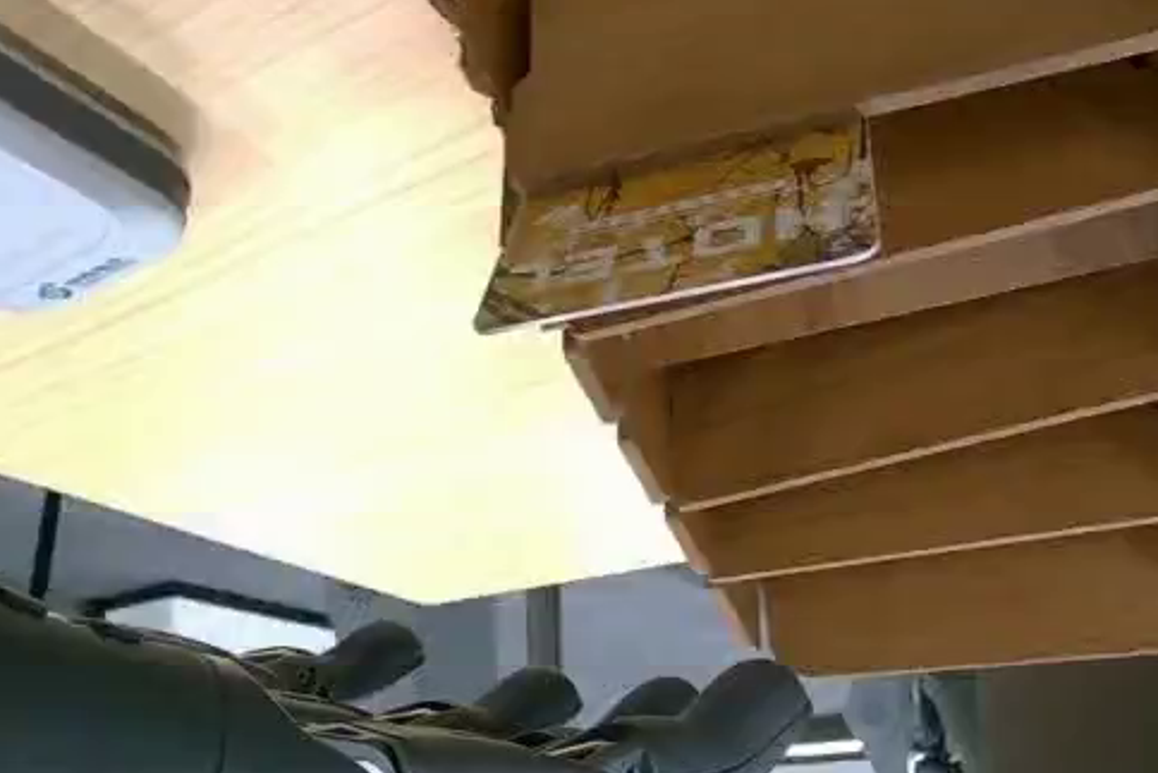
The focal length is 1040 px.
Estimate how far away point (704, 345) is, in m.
0.21
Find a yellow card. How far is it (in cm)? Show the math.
Pixel: (683, 226)
Opposite edges: (499, 258), (875, 187)
Size in pixels = √((875 - 499)² + (258 - 187)²) = 383 px
True size ≈ 5.3 cm
Distance from the camera = focal length × true size / size in pixels = 1040 × 5.3 / 383 = 14.4 cm
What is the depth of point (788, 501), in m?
0.23
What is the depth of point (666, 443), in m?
0.22
